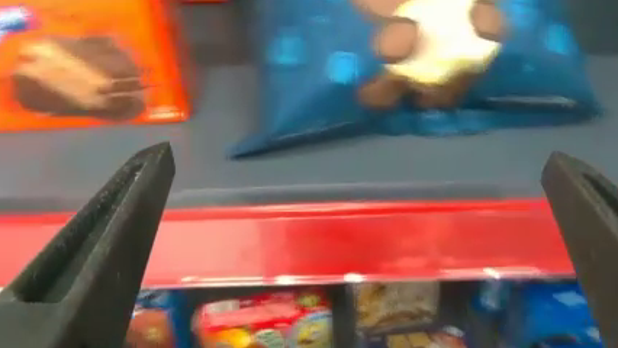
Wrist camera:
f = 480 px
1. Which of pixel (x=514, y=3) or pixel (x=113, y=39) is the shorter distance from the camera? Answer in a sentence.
Pixel (x=514, y=3) is nearer.
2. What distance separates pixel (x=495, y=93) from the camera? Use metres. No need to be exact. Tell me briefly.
Maybe 0.25 meters.
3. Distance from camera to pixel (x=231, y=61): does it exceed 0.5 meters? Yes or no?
no
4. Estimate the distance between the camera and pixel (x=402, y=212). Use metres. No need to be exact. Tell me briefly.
Close to 0.24 meters.
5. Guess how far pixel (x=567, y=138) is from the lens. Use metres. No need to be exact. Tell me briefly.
Maybe 0.26 meters.
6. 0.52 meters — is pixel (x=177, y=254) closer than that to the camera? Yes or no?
yes
